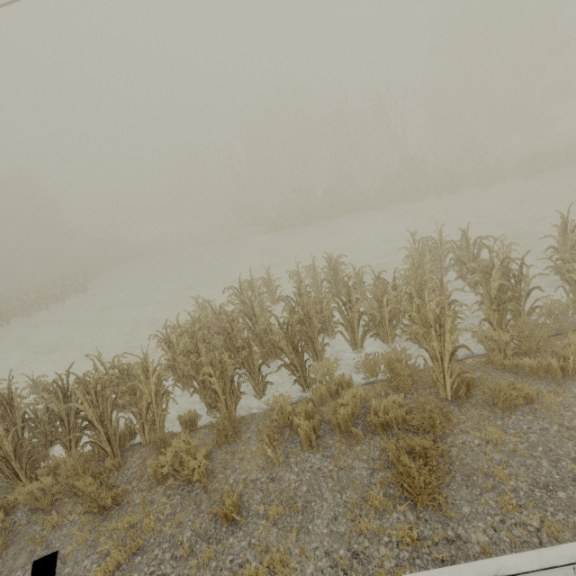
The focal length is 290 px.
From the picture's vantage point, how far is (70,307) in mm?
22109

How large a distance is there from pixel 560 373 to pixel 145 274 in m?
29.3

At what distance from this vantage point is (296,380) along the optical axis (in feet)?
19.7

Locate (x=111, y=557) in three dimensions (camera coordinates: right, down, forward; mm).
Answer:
(-2287, 3486, 3725)

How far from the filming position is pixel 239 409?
250 inches

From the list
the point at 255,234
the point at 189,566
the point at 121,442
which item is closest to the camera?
the point at 189,566

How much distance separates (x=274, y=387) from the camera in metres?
6.82

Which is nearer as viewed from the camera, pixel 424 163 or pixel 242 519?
pixel 242 519

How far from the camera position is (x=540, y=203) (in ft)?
49.1

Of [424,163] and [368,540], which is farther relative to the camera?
[424,163]

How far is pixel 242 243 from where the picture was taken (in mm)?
29359

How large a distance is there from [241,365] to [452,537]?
540 centimetres

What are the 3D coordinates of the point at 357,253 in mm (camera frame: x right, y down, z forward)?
(3784, -1880, 15625)

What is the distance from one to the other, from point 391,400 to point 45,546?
5422 millimetres

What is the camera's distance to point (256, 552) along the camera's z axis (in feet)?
11.0

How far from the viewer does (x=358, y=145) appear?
114 ft

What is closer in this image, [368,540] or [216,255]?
[368,540]

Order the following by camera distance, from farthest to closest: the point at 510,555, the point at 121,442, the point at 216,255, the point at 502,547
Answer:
the point at 216,255 → the point at 121,442 → the point at 502,547 → the point at 510,555

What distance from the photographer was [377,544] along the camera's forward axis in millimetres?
3104

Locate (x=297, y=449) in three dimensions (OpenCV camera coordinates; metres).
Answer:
(0.15, 2.53, 4.50)
